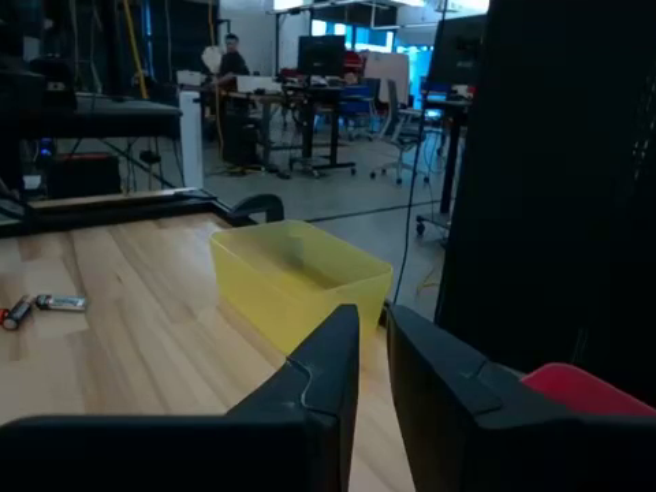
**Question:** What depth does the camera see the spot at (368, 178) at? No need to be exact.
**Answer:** 498 cm.

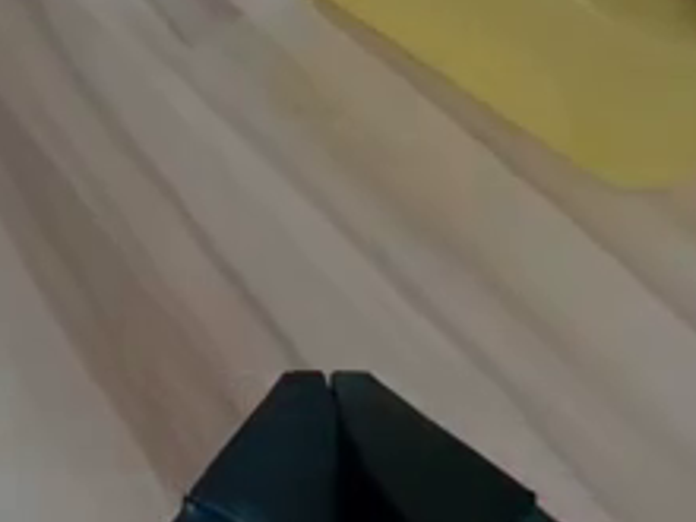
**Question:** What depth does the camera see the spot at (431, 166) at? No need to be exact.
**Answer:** 33 cm.

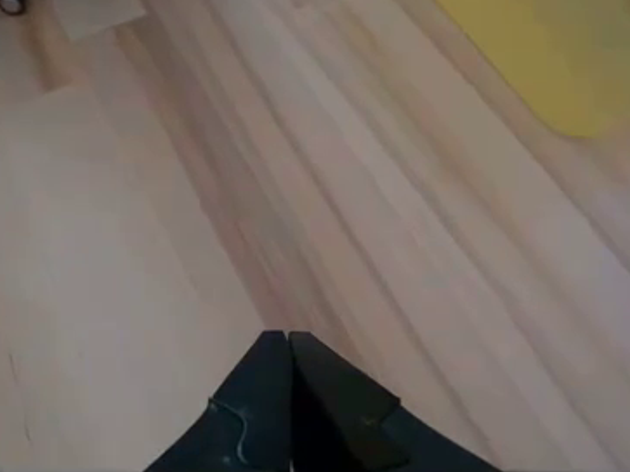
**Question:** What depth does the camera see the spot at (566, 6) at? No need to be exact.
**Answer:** 26 cm.

